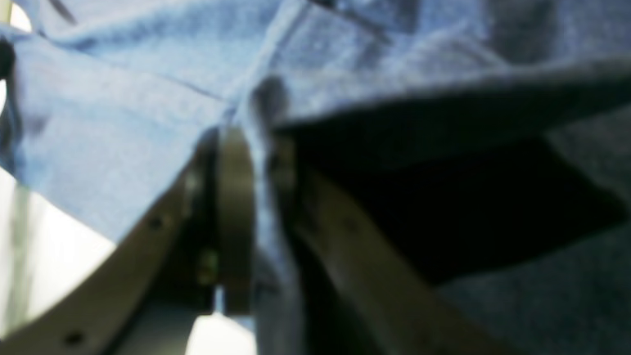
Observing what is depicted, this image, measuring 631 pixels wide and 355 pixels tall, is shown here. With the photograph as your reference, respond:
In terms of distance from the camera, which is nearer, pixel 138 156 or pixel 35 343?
pixel 35 343

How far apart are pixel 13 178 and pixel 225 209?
46.7cm

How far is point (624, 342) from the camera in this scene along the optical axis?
0.121 metres

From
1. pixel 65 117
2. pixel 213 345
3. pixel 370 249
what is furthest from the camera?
pixel 65 117

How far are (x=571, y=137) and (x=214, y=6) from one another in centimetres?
17.4

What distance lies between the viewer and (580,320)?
118mm

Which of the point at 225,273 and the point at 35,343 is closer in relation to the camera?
the point at 35,343

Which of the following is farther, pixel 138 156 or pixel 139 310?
pixel 138 156

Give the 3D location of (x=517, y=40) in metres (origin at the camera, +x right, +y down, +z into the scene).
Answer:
(0.056, -0.039, 0.137)

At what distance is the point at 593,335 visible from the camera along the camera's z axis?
11.8 centimetres

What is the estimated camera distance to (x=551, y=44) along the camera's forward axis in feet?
0.450

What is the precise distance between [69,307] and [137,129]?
222 millimetres

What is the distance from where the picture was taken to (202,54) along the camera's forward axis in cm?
23.9

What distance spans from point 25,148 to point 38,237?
0.096 m

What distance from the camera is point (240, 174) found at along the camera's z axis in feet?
0.308

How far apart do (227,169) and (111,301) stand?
0.130 feet

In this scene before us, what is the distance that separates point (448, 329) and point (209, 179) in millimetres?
56

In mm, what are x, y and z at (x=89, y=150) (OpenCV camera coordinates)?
(-168, -20, 313)

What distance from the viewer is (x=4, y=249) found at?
44.4 centimetres

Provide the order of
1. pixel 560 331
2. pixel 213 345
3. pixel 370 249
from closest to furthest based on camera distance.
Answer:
1. pixel 370 249
2. pixel 560 331
3. pixel 213 345

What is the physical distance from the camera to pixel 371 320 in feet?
0.207

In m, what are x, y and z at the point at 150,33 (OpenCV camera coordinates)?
(-0.104, -0.090, 0.272)

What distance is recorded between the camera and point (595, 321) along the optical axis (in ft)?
0.385
